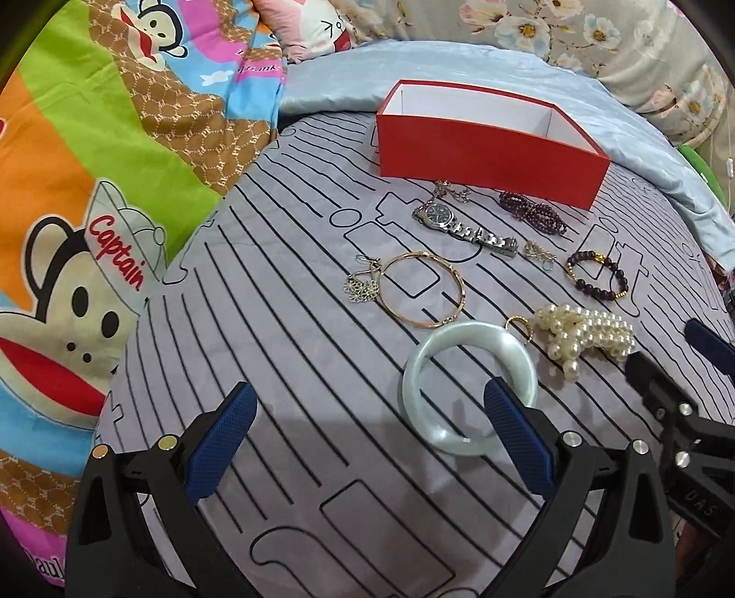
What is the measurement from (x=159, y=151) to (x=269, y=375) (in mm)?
313

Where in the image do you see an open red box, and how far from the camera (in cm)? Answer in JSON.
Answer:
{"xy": [487, 150], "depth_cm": 20.7}

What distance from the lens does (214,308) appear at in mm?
182

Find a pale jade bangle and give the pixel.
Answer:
(469, 384)

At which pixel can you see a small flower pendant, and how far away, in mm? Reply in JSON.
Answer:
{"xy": [363, 285], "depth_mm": 186}

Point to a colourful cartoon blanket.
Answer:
[92,184]

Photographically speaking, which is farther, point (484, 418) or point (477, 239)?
point (477, 239)

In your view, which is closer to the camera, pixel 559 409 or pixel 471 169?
pixel 559 409

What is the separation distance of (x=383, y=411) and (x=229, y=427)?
8.1 cm

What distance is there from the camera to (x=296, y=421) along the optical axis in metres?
0.140

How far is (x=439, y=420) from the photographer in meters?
0.137

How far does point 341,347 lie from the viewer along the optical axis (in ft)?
0.535

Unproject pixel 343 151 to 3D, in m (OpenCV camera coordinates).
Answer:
(-0.027, -0.169, 0.293)

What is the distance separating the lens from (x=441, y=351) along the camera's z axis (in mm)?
159

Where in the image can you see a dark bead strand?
(533, 213)

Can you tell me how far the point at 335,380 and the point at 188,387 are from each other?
0.099 meters

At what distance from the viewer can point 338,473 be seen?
0.405ft

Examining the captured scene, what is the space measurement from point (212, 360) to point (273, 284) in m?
0.069

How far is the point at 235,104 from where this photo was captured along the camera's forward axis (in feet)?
1.156

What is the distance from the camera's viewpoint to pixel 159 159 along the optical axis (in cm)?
23.8

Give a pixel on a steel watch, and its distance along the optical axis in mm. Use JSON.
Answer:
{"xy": [456, 226], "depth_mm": 208}

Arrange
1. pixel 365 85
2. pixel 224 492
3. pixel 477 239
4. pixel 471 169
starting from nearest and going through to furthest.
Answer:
pixel 224 492, pixel 477 239, pixel 471 169, pixel 365 85

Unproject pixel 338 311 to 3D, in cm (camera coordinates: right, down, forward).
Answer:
(-1.8, 0.8, 17.7)
